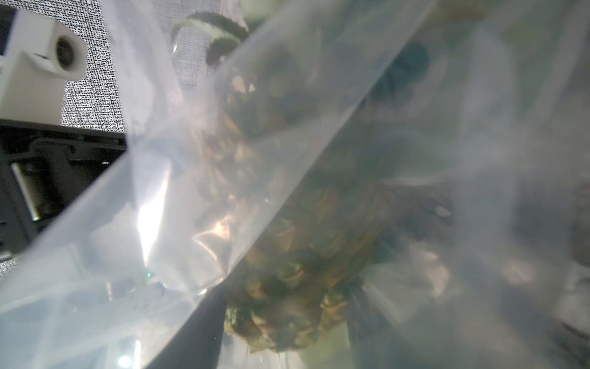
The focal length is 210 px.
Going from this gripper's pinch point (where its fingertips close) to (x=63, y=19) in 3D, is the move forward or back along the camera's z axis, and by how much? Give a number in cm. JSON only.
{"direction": "forward", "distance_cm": 26.1}

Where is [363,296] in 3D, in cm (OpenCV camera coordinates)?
(3.3, 4.7, 8.9)

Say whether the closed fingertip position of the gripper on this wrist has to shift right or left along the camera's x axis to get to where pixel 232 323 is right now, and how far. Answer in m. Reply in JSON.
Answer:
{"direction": "left", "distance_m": 0.025}

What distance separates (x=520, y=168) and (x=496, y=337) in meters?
0.060

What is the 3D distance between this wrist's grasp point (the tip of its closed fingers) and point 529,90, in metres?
0.107

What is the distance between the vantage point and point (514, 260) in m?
0.071

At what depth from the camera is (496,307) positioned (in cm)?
7.6

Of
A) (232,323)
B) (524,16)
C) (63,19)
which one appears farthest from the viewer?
(63,19)

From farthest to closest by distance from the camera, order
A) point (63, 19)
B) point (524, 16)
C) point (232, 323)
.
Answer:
point (63, 19) > point (232, 323) > point (524, 16)

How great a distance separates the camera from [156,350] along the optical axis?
0.454ft

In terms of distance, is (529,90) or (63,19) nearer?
(529,90)

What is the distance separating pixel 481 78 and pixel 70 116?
2.066ft

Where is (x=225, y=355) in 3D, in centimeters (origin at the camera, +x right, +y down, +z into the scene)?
(-4.0, 10.7, 13.4)

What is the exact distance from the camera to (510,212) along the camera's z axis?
6.9 cm

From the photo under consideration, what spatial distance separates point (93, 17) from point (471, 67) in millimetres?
564

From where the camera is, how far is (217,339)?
0.271 feet

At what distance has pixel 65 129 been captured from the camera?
11.3 cm

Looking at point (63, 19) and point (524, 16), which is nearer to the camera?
point (524, 16)

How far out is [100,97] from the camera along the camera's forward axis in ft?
1.413

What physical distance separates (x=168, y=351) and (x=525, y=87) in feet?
0.410

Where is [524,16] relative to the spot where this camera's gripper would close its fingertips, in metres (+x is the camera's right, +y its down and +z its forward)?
(0.065, -0.092, -0.038)

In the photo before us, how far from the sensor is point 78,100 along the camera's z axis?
417 millimetres

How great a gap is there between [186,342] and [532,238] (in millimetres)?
113

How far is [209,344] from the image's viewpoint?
0.248 feet

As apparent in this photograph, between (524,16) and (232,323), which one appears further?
(232,323)

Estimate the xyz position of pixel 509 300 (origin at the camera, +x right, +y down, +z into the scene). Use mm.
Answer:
(79, 40, 73)
